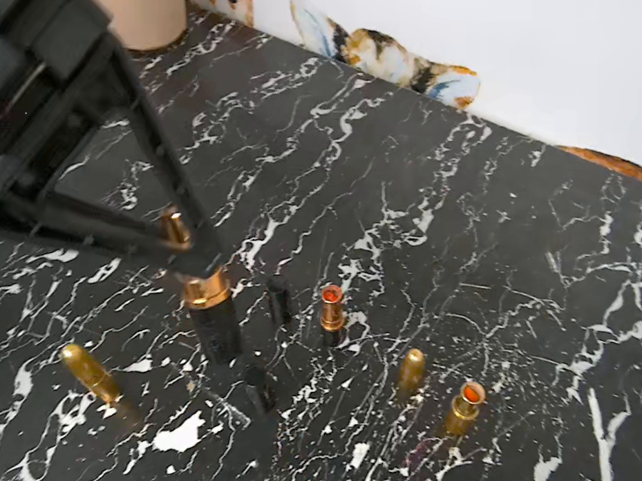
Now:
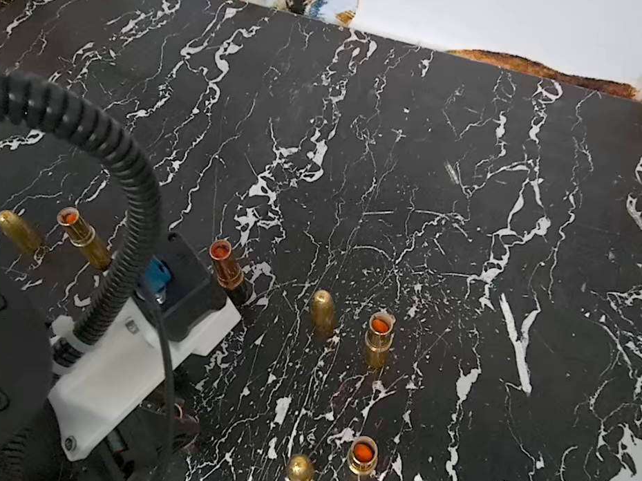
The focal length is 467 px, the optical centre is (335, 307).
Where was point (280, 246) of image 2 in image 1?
[377, 299]
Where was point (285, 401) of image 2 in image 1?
[363, 447]
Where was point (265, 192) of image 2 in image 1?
[369, 247]
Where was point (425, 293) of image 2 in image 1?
[512, 372]
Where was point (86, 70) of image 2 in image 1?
[227, 115]
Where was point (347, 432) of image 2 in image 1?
out of view
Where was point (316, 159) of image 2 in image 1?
[421, 225]
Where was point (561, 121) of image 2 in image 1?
out of view
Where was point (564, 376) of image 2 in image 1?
out of view
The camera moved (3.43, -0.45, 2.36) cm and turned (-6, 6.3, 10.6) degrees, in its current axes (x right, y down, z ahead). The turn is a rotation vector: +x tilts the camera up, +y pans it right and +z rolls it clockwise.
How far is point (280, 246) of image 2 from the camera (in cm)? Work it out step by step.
Same point in image 1: (377, 299)
Lens distortion: small
Without the rotation = (377, 299) rotated by (6, -6.3, -10.6) degrees = (319, 247)
Parallax in x = 319 - 280 = 39 px
Pixels from centre = 319 - 335 = -16 px
Depth = (focal length * move right - pixels from centre * move ahead) / parallax = (467 * 3.43 - (-16) * 2.36) / 39 = (1601.81 - (-37.76)) / 39 = 1639.57 / 39 = 42.0 cm
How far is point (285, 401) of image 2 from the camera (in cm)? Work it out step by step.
Same point in image 1: (363, 447)
Lens distortion: small, but non-square pixels can throw off triangulation
Estimated depth: about 35.3 cm
